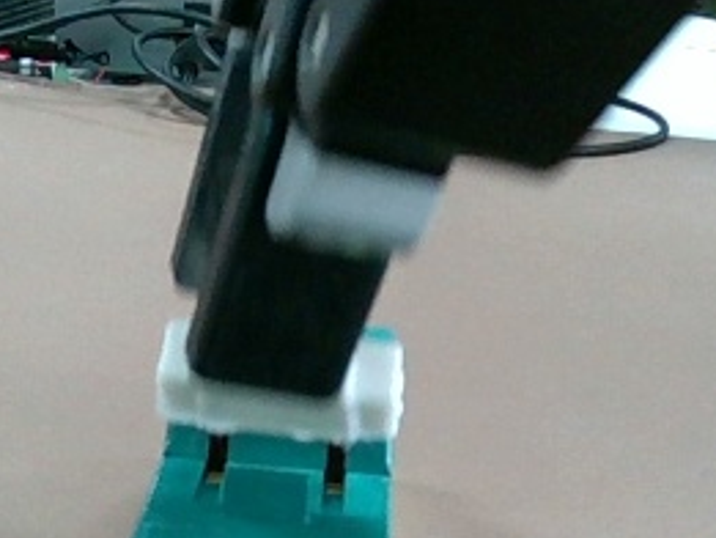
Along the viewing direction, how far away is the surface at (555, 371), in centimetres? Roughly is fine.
Maybe 32 cm.

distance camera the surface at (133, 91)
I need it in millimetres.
Somewhere near 630 mm.

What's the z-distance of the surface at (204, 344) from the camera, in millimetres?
Close to 159 mm.

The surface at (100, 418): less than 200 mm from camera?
No.

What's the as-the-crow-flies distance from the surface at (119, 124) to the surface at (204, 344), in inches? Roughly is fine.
They're about 17 in apart.

